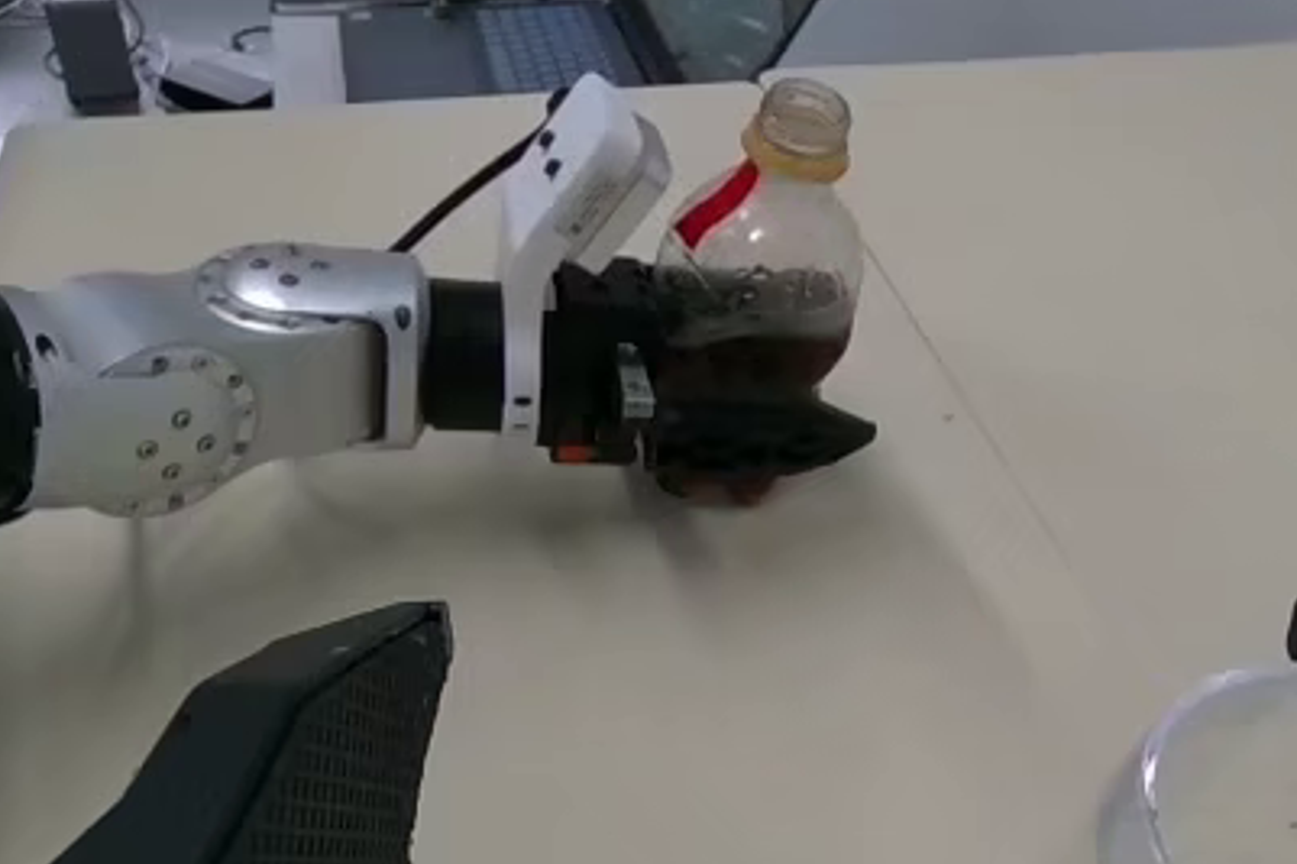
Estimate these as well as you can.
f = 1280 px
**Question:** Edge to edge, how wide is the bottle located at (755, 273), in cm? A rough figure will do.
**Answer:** roughly 6cm

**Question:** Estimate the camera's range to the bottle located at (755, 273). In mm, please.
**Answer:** roughly 402mm

